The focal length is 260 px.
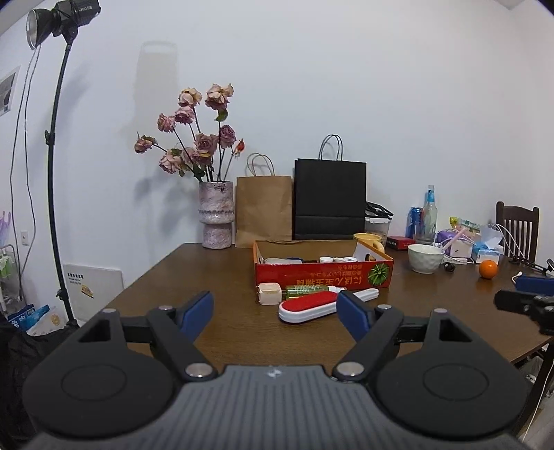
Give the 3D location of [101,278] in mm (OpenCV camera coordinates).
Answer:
(-860, 232, 1050)

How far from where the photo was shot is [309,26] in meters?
0.850

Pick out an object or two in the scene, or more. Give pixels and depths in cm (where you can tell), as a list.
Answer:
- small cream box (269,294): 50.0 cm
- white-and-red lint brush (307,306): 44.3 cm
- brown table (215,277): 65.2 cm
- light stand (52,172)
- red cardboard box (323,273): 55.7 cm
- brown paper bag (264,211): 93.8 cm

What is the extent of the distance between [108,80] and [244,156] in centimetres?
79.9

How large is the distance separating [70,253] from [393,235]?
1.580 meters

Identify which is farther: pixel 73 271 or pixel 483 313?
pixel 73 271

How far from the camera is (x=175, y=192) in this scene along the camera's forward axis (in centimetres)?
99.1

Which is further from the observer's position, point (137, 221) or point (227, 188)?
point (137, 221)

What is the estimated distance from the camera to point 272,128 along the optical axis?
0.944m

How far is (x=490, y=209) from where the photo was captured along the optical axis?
998 millimetres

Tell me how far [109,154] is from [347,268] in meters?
1.075

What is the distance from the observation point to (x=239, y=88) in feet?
2.984

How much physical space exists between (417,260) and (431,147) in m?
0.599

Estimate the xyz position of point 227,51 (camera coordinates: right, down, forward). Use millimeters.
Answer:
(-202, -747, 874)

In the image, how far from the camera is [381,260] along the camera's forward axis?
62.7 cm

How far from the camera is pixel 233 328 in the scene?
418mm

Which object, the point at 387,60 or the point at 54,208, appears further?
the point at 54,208

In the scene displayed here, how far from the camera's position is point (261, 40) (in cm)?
86.5
